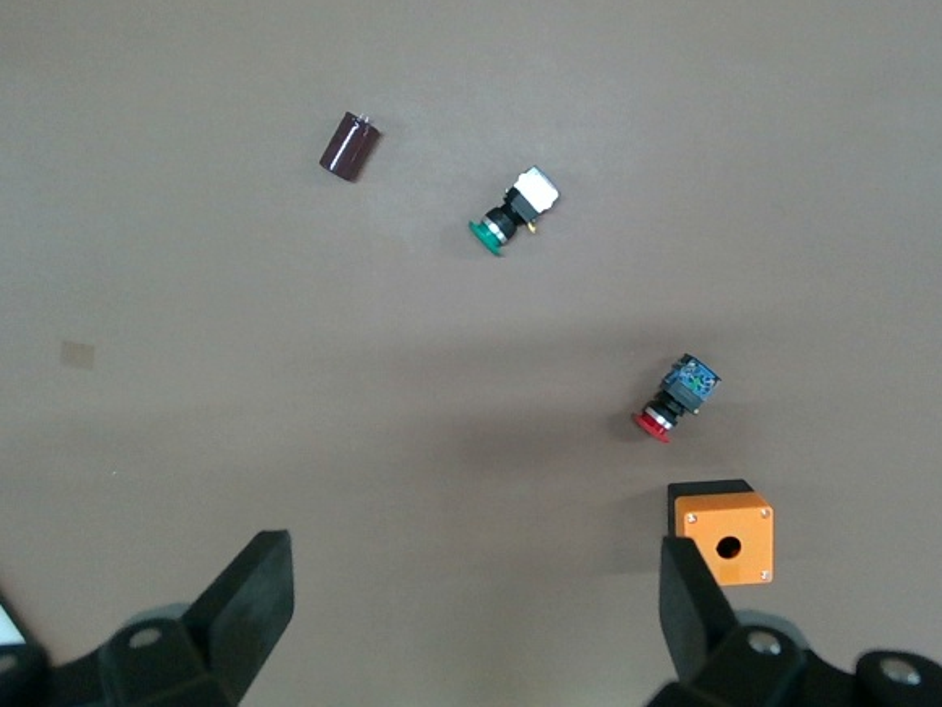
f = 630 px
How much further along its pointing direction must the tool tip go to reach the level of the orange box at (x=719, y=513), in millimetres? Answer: 359 millimetres.
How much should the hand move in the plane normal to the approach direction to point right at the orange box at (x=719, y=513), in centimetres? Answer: 18.3 centimetres right, 14.9 centimetres down.
